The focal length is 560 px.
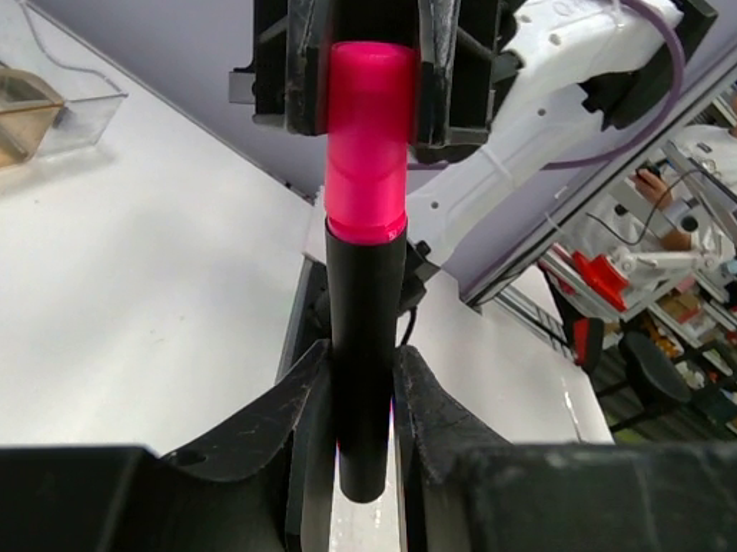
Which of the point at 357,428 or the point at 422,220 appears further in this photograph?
the point at 422,220

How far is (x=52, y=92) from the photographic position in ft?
1.509

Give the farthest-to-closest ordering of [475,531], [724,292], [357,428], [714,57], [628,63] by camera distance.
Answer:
1. [724,292]
2. [714,57]
3. [628,63]
4. [357,428]
5. [475,531]

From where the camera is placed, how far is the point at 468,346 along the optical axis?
79.8 cm

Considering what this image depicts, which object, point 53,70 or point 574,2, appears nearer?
point 574,2

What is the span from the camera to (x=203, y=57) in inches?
29.05

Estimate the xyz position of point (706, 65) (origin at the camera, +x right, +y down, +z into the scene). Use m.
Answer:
(0.437, -0.273, 0.710)

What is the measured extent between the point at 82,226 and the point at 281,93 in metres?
0.441

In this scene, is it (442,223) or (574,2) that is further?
(442,223)

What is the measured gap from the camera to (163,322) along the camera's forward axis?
463mm

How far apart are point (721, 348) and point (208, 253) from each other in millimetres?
4481

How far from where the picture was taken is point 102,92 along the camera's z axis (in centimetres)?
54.0

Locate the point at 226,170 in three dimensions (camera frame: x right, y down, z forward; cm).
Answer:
(-17.3, -12.8, 69.4)

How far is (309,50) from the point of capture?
0.295ft

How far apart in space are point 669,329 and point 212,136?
412.9 centimetres

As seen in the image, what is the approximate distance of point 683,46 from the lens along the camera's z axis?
403 millimetres

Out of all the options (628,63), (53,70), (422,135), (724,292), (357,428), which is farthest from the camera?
(724,292)

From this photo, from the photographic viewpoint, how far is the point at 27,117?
17.26 inches

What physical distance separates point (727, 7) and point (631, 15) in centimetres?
42.8

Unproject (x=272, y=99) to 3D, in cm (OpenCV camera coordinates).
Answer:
(-1.6, -3.0, 9.7)

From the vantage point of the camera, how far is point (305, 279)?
635 mm

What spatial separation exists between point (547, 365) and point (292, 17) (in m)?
0.935

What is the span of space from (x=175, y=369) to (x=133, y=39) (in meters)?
0.497
